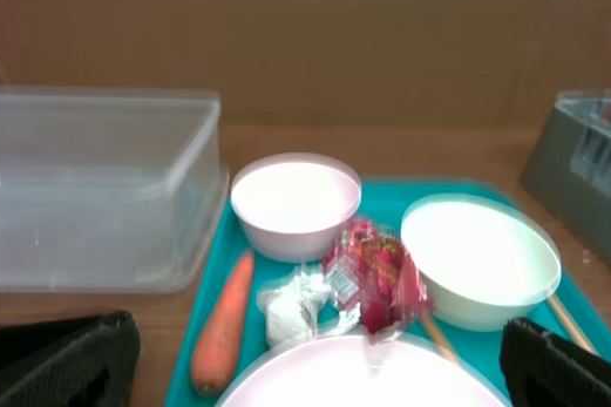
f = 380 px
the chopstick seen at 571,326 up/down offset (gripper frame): Down 14.2 centimetres.
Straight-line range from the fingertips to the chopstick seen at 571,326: 27.7 centimetres.
